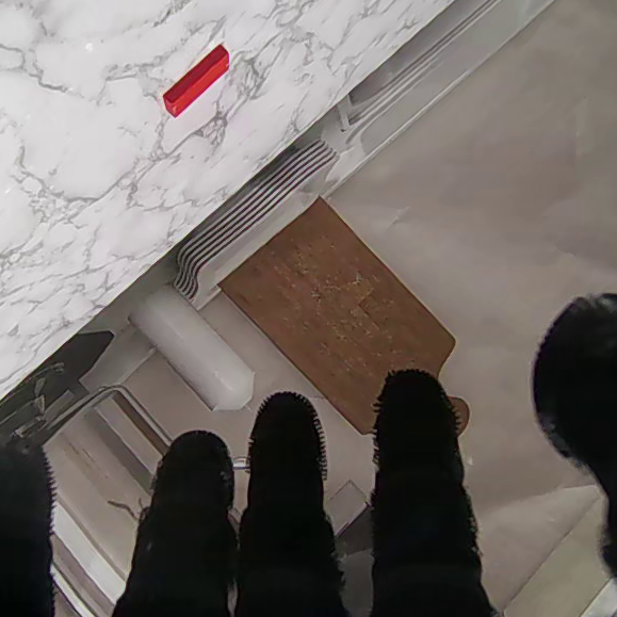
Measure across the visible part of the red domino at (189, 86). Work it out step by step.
Real size ~ 4.7 cm
Edge pixels: (166, 109), (228, 52)
Size in the image = sqrt((228 - 166)**2 + (109 - 52)**2) = 84 px
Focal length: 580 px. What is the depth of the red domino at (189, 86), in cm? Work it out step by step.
Depth = focal length * real size / size in the image = 580 * 4.7 / 84 = 32.5 cm
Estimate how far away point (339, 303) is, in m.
0.686
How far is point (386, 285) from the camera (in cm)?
69.5
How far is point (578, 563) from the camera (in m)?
0.666
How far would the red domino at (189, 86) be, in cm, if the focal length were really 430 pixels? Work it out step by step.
Depth = focal length * real size / size in the image = 430 * 4.7 / 84 = 24.1 cm
